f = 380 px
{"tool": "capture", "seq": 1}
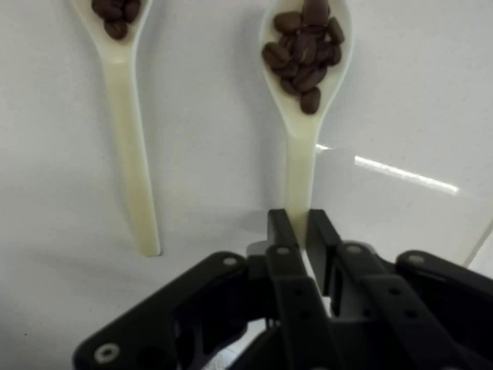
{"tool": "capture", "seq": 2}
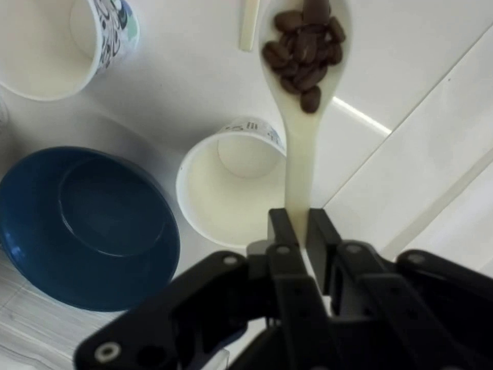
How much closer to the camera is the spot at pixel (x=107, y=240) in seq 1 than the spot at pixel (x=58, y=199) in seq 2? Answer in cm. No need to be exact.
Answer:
21 centimeters
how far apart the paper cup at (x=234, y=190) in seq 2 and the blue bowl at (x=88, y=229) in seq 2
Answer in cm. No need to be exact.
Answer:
18 centimeters
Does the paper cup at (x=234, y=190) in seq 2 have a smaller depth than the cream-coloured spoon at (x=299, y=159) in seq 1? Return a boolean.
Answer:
false
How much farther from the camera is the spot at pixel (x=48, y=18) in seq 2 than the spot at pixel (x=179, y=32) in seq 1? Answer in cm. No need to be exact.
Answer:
13 centimeters
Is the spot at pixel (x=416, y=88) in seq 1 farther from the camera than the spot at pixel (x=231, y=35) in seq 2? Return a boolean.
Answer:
false
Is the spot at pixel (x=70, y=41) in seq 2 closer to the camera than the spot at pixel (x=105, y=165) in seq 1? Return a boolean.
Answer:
false
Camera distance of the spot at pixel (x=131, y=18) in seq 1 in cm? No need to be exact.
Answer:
14 centimeters
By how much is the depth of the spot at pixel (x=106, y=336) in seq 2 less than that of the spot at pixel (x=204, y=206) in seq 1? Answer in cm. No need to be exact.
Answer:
9 centimeters
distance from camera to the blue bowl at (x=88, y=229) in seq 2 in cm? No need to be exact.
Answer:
41 centimeters
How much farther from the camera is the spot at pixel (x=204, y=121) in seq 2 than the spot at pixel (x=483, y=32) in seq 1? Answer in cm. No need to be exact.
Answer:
20 centimeters
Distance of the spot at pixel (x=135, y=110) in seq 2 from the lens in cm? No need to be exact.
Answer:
36 centimeters
